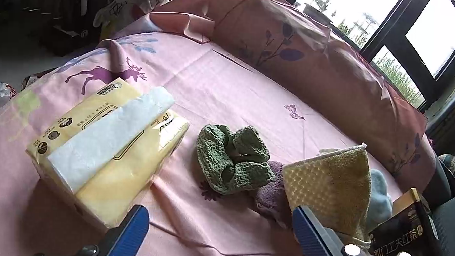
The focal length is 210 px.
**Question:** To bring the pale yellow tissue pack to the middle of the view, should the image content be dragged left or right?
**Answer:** Right.

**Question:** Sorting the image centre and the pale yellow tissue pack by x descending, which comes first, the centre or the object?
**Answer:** The centre.

